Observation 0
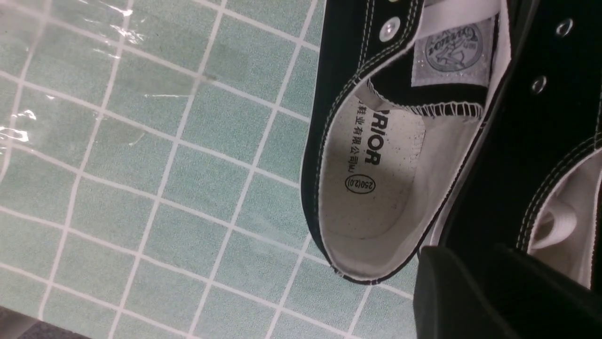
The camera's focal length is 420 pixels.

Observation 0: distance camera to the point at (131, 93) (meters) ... 0.260
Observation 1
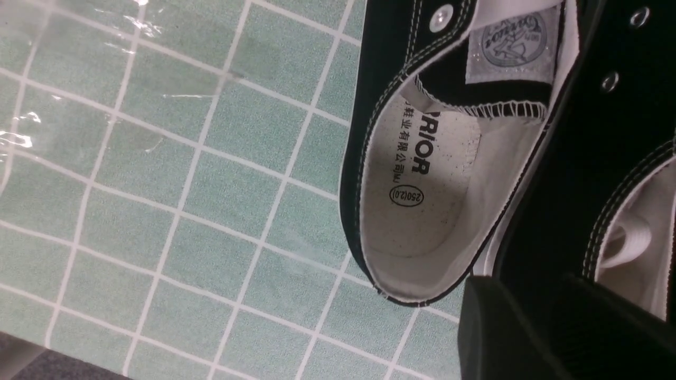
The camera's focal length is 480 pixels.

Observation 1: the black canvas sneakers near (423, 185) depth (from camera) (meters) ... 0.239
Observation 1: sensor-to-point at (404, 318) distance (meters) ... 0.277
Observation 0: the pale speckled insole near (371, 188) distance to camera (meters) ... 0.241
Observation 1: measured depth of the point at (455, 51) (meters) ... 0.173
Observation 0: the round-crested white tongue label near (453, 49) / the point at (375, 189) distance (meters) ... 0.098
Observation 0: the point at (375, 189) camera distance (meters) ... 0.241
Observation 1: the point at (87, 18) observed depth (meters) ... 0.252
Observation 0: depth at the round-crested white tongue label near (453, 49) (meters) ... 0.162
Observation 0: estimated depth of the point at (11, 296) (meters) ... 0.286
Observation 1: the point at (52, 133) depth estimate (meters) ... 0.265
